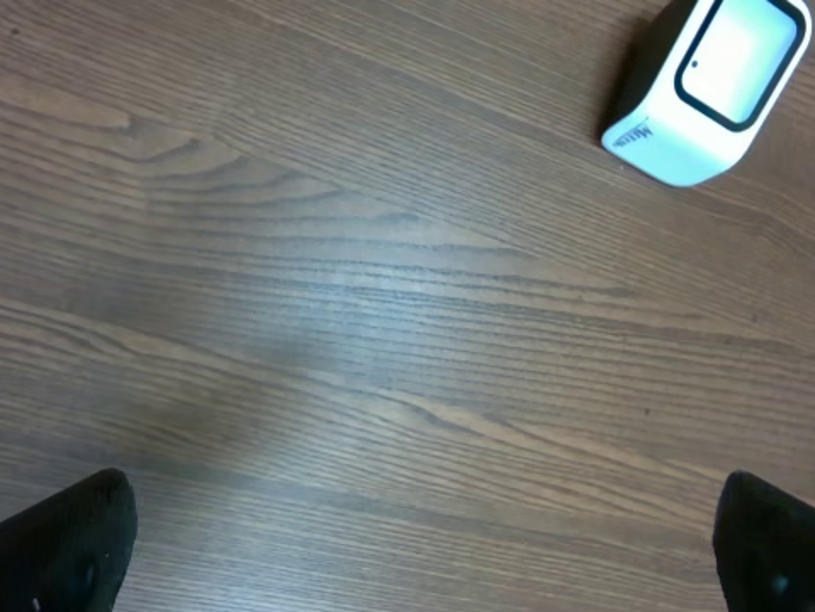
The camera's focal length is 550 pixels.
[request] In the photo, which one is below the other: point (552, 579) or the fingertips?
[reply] Point (552, 579)
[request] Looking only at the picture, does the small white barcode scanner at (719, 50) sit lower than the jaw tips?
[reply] Nope
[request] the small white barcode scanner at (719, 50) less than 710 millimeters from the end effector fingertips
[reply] Yep
